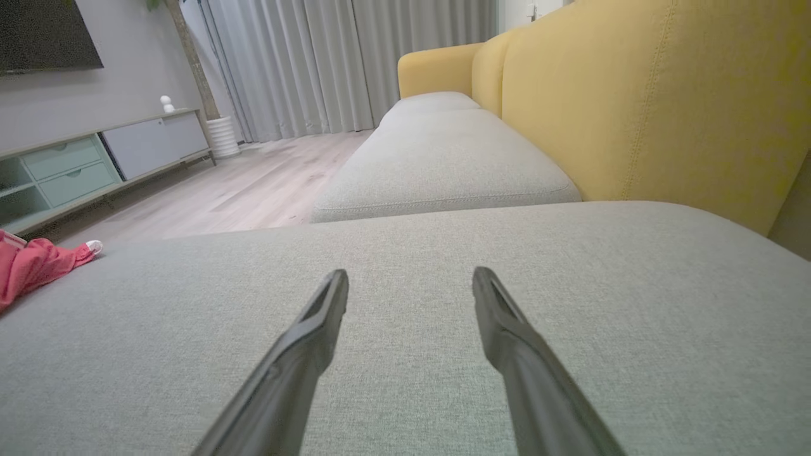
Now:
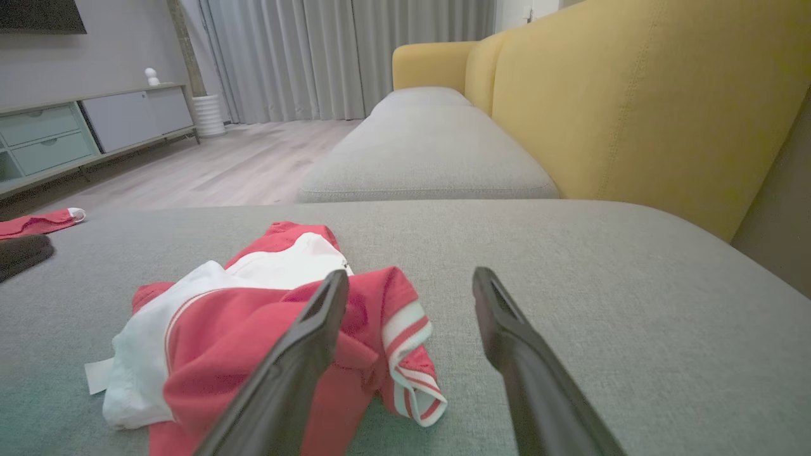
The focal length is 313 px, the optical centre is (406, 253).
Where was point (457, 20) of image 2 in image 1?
[460, 22]
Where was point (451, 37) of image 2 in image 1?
[455, 38]
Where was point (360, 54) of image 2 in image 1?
[366, 66]
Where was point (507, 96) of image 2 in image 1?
[517, 96]
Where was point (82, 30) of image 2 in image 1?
[100, 65]
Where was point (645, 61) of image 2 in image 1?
[664, 51]
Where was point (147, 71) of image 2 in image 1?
[162, 98]
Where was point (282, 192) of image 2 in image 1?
[298, 208]
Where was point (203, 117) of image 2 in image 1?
[218, 139]
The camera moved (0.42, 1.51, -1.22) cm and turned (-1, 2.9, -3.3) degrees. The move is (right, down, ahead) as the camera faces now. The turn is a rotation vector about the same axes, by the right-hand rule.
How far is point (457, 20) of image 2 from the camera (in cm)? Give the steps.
Match in image 1: (460, 22)
Lens distortion: small
Without the rotation = (460, 22) rotated by (1, -2.9, 3.3) degrees = (458, 19)
Disparity in x = 458 - 457 = 1 px, too small to triangulate
Depth ~ 303.5 cm
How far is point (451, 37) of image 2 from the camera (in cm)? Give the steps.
Match in image 1: (455, 38)
Lens distortion: small
Without the rotation = (455, 38) rotated by (1, -2.9, 3.3) degrees = (452, 34)
Disparity in y = 34 - 37 = -3 px, too small to triangulate
Depth ~ 311.0 cm
